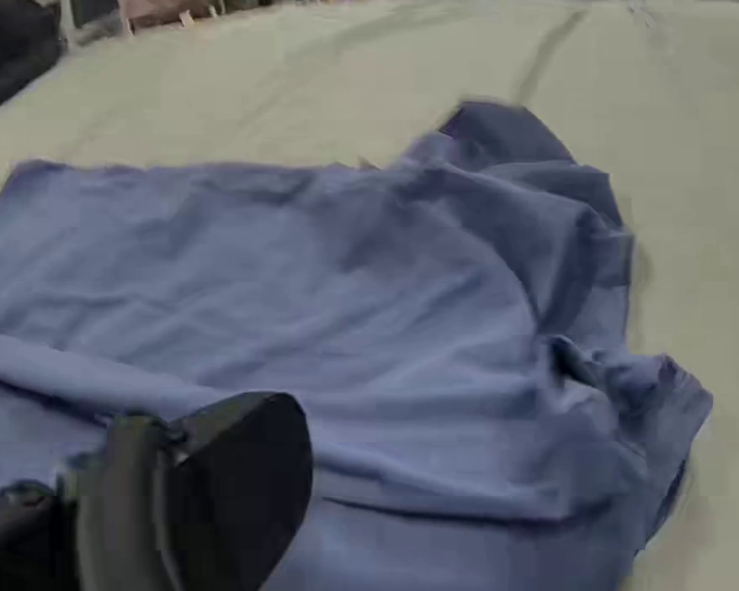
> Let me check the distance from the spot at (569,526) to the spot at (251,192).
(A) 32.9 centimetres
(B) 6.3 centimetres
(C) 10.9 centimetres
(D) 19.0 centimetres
A
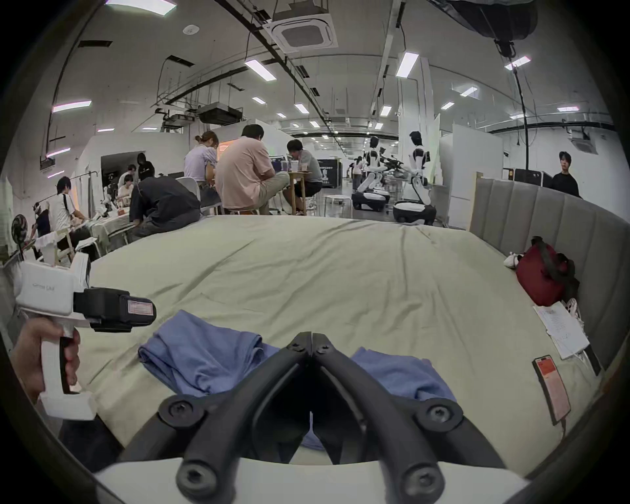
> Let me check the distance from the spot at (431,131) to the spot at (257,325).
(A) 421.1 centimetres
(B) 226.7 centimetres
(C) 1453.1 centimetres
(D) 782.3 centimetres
A
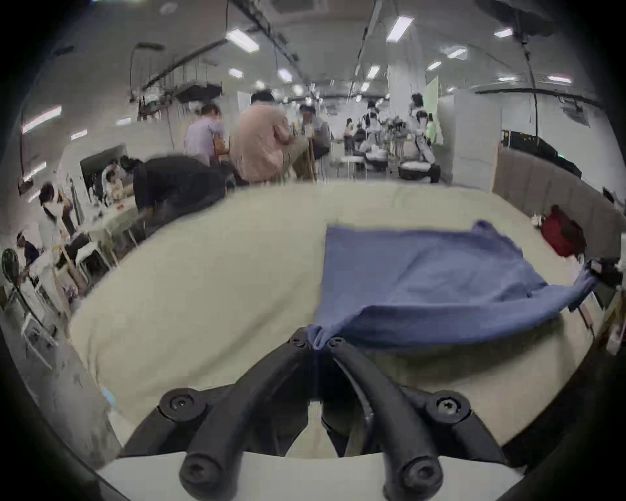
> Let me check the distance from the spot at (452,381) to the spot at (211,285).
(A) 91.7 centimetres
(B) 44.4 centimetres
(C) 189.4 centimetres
B
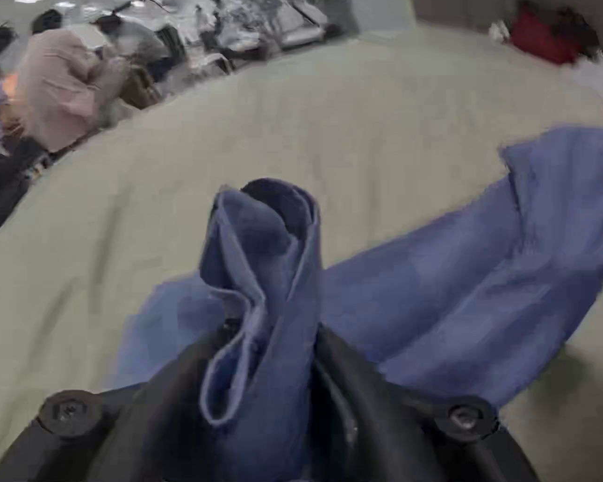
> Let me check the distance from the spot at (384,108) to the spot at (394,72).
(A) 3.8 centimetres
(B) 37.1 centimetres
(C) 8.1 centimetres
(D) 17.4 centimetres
D
